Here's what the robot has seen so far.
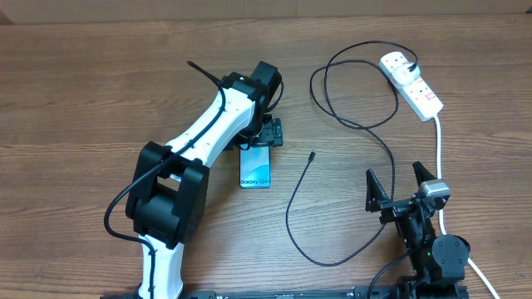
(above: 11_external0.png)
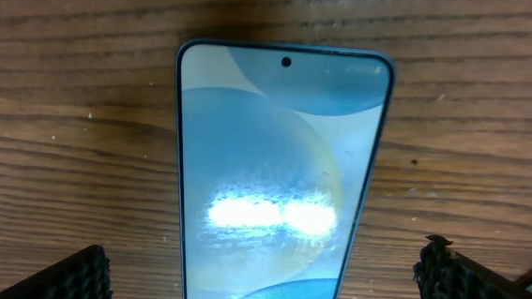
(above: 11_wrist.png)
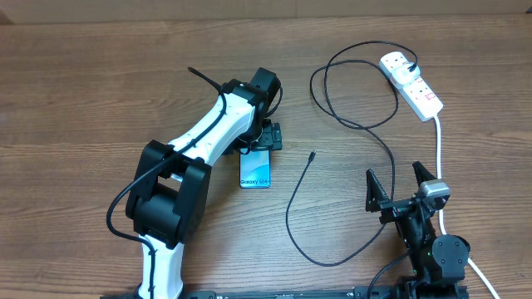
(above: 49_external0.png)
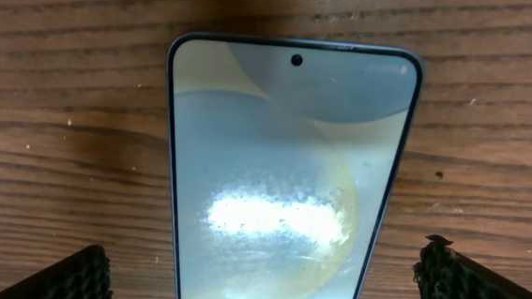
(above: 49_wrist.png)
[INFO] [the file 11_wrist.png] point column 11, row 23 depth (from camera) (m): 0.105
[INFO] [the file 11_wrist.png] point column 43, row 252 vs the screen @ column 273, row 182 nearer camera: screen @ column 273, row 182
